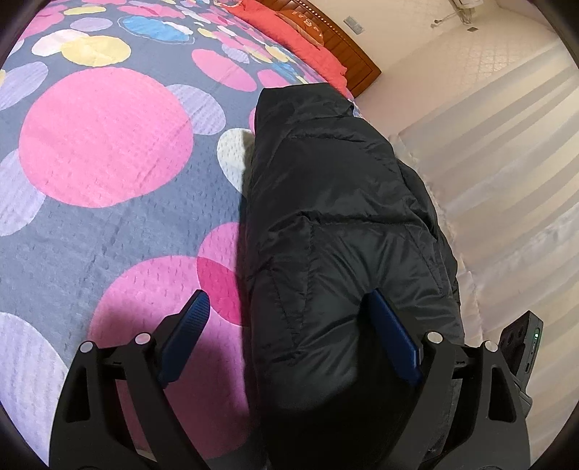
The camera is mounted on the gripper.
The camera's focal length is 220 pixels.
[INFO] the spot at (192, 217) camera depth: 15 cm.
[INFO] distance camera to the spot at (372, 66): 131 cm.
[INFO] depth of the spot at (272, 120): 18 cm.
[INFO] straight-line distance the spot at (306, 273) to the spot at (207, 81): 28 cm.
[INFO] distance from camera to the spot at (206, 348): 11 cm.
